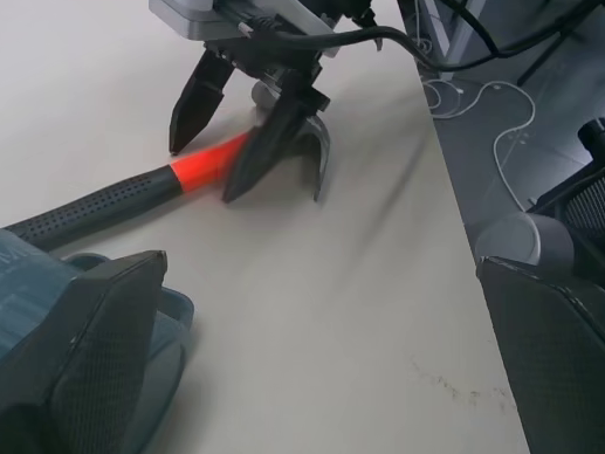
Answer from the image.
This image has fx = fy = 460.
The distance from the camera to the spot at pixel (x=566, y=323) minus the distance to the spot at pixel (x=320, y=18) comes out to -8.0 inches.
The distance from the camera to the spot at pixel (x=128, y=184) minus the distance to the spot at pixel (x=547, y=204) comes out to -8.0 inches.
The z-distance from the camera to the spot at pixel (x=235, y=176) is 11.5 inches.
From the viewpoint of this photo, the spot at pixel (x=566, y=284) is 3.0 inches away.
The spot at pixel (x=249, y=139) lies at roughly 11.5 inches from the camera.
